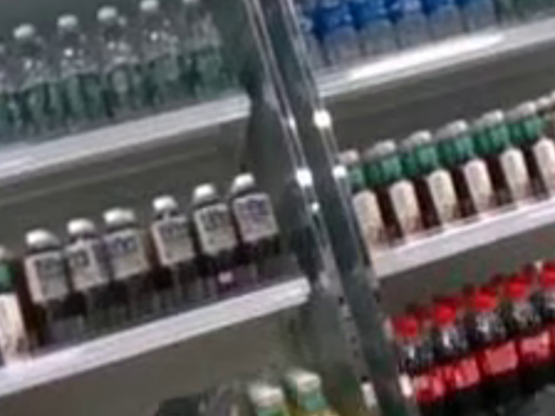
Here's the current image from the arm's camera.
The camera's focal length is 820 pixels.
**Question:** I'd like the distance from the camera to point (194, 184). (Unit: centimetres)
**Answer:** approximately 163.5 centimetres

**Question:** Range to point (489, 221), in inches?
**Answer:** approximately 56.3 inches

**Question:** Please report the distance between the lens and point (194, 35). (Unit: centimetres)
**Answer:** approximately 146.2 centimetres

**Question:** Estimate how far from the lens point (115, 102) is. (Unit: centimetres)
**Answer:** approximately 143.9 centimetres

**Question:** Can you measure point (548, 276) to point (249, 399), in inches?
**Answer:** approximately 22.7 inches

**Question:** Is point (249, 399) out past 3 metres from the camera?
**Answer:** no

